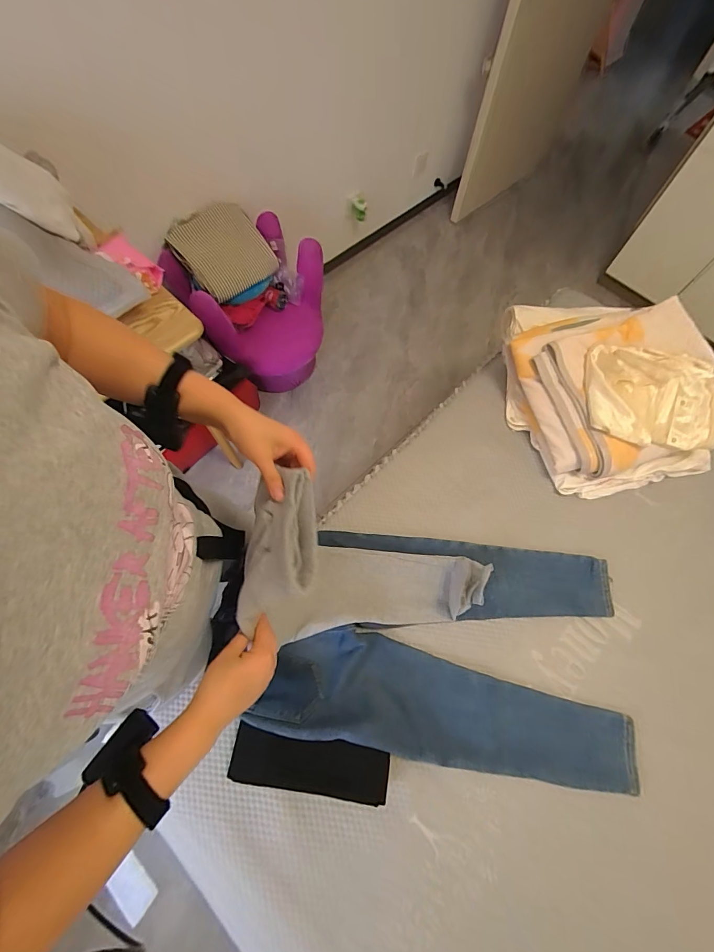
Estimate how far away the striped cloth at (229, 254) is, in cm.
124.0
